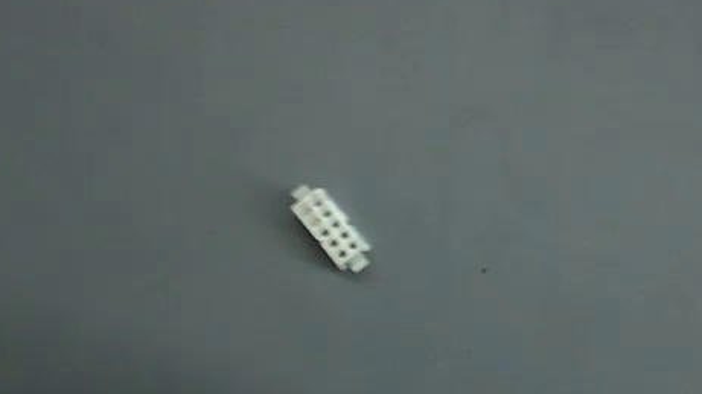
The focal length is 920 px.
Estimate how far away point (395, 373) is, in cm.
29.7
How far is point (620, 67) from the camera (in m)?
0.307
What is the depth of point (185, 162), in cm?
29.6
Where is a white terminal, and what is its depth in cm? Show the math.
Position in the image: (312, 206)
Edges: (298, 188), (363, 268)
Size in the image = sqrt((363 - 298)^2 + (268 - 188)^2) = 103 px
Physical size ≈ 3.3 cm
Depth = focal length * physical size / size in the image = 920 * 3.3 / 103 = 29.5 cm
